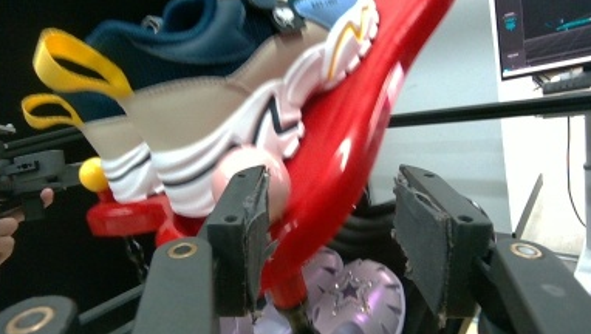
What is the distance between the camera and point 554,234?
5.053ft

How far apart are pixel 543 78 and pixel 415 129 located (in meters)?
0.554

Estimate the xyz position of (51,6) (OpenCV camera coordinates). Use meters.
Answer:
(-0.736, -0.484, 1.037)

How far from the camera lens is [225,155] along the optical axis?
17.2 centimetres

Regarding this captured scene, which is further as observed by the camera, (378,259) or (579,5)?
(579,5)

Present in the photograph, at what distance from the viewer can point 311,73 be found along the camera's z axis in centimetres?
20.5

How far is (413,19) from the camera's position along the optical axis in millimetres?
206

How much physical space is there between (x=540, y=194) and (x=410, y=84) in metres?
0.988

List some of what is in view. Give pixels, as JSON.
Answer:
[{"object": "pink ball knob", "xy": [279, 197]}]

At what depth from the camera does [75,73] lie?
15.6 centimetres

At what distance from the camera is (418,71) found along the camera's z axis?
1.569 metres

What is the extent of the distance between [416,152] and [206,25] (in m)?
1.673

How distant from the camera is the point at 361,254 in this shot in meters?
0.350

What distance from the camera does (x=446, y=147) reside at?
1.599 meters

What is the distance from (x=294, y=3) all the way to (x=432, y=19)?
8.7cm

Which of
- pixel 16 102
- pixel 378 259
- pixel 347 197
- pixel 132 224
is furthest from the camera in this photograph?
pixel 16 102

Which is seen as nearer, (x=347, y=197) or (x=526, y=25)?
(x=347, y=197)

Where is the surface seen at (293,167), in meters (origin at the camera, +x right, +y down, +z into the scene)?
(-0.001, 0.001, 0.187)
